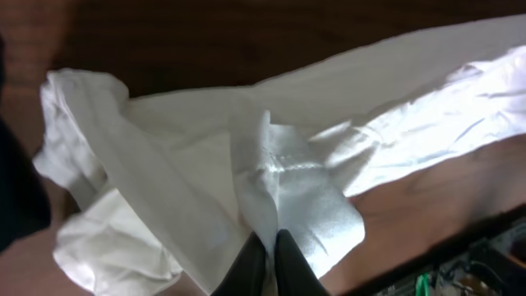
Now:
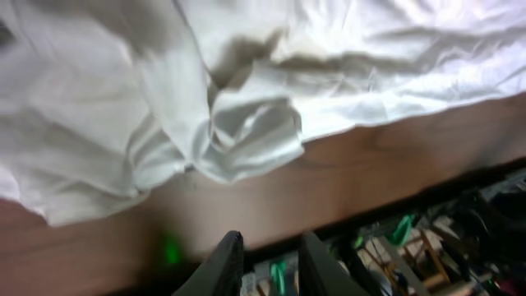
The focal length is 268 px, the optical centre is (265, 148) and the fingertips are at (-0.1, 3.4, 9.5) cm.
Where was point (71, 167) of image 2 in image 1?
[128, 260]
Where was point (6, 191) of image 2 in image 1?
[87, 285]
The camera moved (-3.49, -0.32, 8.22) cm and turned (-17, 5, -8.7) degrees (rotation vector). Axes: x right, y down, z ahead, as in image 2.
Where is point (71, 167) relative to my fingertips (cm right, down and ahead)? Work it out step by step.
Match in image 1: (128, 260)
Lens distortion: small
With the camera's turn undone = (128, 260) rotated by (17, -5, 8.7) degrees = (98, 155)
Parallax in x = 98 − 71 = 27 px
Pixels from centre = 98 − 265 = -167 px
Depth = (focal length × move right − pixels from centre × move ahead) / parallax = (268 × (-3.49) − (-167) × 8.22) / 27 = (-935.32 − (-1372.74)) / 27 = 437.42 / 27 = 16.2 cm
Right of the camera ≈ -11.9 cm
Down from the camera ≈ 1.1 cm
Offset = (right, down, depth) − fingertips = (-11.9, 1.1, 16.2) − (-0.1, 3.4, 9.5) = (-11.8, -2.3, 6.7) cm
Between the fingers? no
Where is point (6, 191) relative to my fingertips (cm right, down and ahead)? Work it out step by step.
Match in image 1: (87, 285)
Lens distortion: small
With the camera's turn undone = (87, 285) rotated by (17, -5, 8.7) degrees = (56, 173)
Parallax in x = 56 − 6 = 50 px
Pixels from centre = 56 − 265 = -209 px
Depth = (focal length × move right − pixels from centre × move ahead) / parallax = (268 × (-3.49) − (-209) × 8.22) / 50 = (-935.32 − (-1717.98)) / 50 = 782.66 / 50 = 15.7 cm
Right of the camera ≈ -15.3 cm
Down from the camera ≈ 2.6 cm
Offset = (right, down, depth) − fingertips = (-15.3, 2.6, 15.7) − (-0.1, 3.4, 9.5) = (-15.2, -0.8, 6.2) cm
Between the fingers? no
